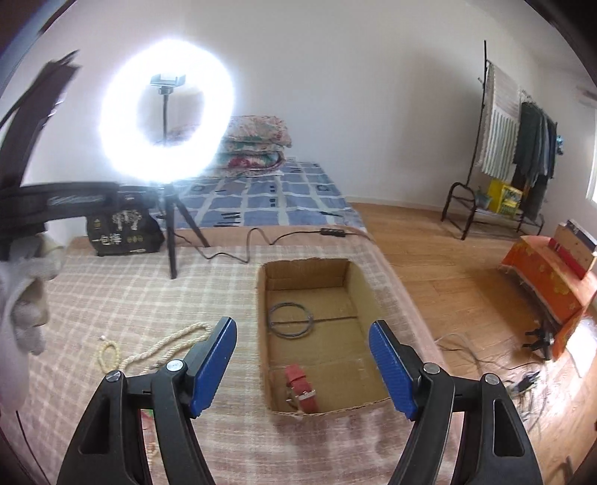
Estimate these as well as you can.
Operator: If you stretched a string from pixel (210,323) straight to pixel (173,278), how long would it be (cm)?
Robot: 15.9 centimeters
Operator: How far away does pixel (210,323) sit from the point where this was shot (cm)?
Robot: 35.3 centimeters
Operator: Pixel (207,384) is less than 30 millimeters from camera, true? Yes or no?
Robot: no
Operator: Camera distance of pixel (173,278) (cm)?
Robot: 43.5 centimeters
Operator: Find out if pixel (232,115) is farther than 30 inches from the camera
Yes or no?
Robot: yes
